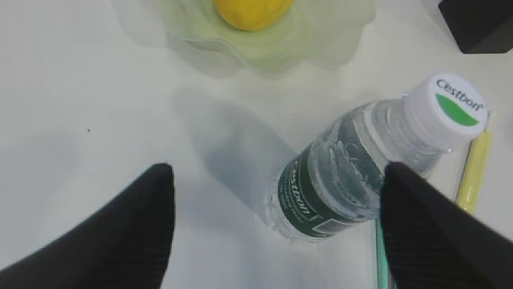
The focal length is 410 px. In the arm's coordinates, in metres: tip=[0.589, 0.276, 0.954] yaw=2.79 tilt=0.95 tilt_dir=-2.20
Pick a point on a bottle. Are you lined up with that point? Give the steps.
Bottle: at (326, 191)
Spot straight below the gripper: (168, 270)
Error right in the picture ≈ 0.070 m
Error up in the picture ≈ 0.034 m
Picture right, in the arm's axes = (cos(yaw), sin(yaw)) = (cos(2.79), sin(2.79)) = (-0.939, 0.344)
Picture up, in the arm's axes = (-sin(yaw), cos(yaw)) = (-0.344, -0.939)
Move = error right × picture right + error up × picture up = 0.070 × (-0.939, 0.344) + 0.034 × (-0.344, -0.939) = (-0.077, -0.008) m
New position = tip + move = (0.589, 0.276) + (-0.077, -0.008) = (0.512, 0.268) m
Distance to move = √((-0.077)² + (-0.008)²) = 0.077 m
Lined up (within 0.02 m)? 0.077 ≥ 0.02, so no
